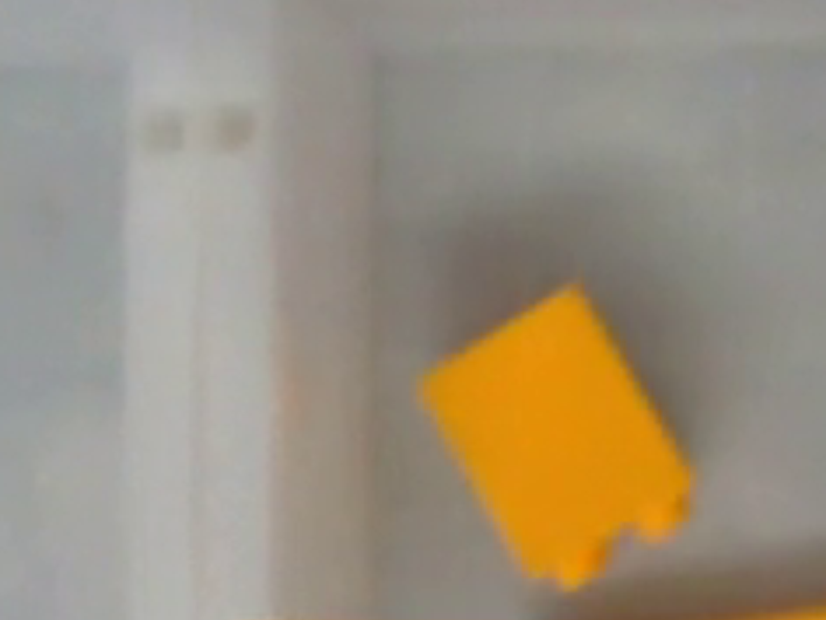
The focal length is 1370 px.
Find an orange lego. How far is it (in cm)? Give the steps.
Position in the image: (561, 443)
Endpoints: (493, 329), (615, 538)
Size in pixels = sqrt((615 - 493)**2 + (538 - 329)**2) = 242 px
Actual size ~ 3.9 cm
Depth = focal length * actual size / size in pixels = 1370 * 3.9 / 242 = 22.1 cm
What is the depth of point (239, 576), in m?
0.188
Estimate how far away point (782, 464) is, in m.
0.251
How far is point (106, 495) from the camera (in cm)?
27.2
